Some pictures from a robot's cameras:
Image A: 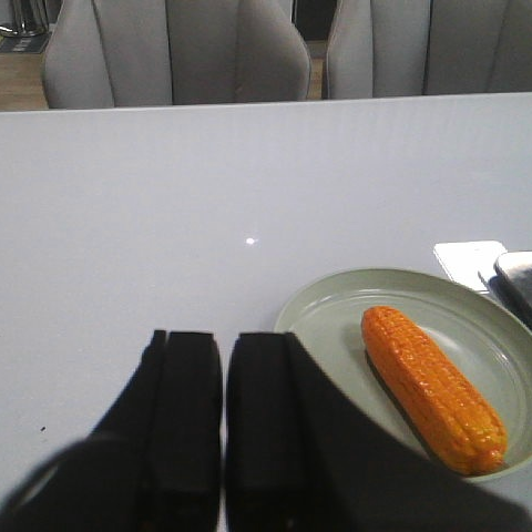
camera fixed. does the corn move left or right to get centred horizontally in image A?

left

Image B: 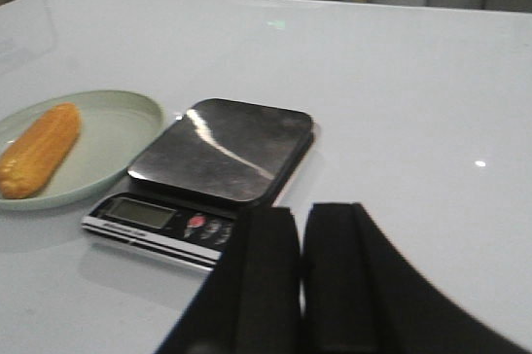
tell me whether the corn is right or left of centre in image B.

left

